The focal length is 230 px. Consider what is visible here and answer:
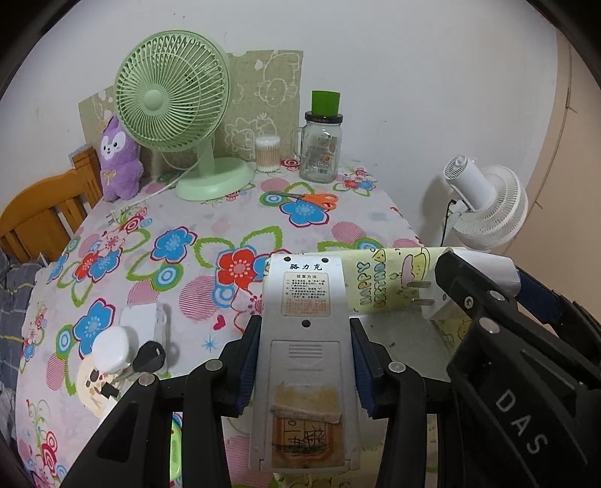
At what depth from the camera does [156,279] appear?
0.267m

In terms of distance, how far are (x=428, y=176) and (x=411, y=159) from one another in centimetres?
10.3

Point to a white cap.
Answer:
(110, 349)

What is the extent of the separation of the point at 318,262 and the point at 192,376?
0.087 metres

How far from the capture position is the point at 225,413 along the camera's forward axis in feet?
0.206

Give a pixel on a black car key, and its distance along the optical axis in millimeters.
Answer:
[150, 356], 165 millimeters

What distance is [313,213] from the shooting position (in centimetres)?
37.7

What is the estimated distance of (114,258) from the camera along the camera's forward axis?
0.945 feet

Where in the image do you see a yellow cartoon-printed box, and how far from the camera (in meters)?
[375, 281], 0.196 meters

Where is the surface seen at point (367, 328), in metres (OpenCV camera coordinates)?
(0.067, 0.069, 0.229)

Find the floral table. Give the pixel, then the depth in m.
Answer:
[210,225], 0.346 m

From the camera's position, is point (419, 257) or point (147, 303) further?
point (147, 303)

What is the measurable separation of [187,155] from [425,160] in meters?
0.678

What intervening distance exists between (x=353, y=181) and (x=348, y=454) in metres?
0.480

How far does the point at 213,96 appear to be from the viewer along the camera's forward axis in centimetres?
24.4

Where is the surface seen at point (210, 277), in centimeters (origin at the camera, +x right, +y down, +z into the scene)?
(-11.7, 1.9, 27.5)

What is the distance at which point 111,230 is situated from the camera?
0.335 metres

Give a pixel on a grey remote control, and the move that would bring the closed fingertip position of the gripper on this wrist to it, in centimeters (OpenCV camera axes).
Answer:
[304,360], offset (0.1, 0.8, -3.6)

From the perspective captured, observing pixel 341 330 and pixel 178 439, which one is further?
pixel 178 439

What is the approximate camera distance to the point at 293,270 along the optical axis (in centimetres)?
12.4

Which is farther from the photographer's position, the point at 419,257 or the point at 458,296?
the point at 419,257

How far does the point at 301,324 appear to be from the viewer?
0.349ft
